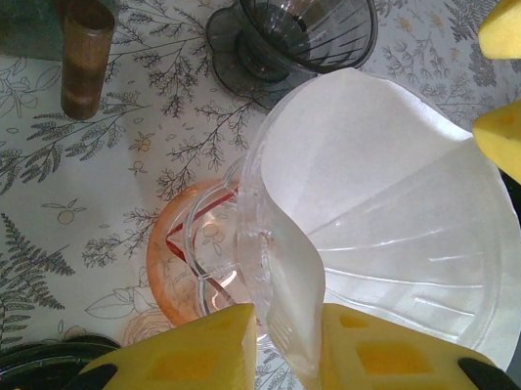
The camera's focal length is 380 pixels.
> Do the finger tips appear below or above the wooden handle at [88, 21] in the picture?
Below
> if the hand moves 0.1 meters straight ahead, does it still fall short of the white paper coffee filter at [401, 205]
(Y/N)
N
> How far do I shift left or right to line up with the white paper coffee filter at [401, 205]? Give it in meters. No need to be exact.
Right by 0.05 meters
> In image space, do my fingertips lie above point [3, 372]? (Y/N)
Y
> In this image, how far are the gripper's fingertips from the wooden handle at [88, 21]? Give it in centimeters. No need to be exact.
15 centimeters
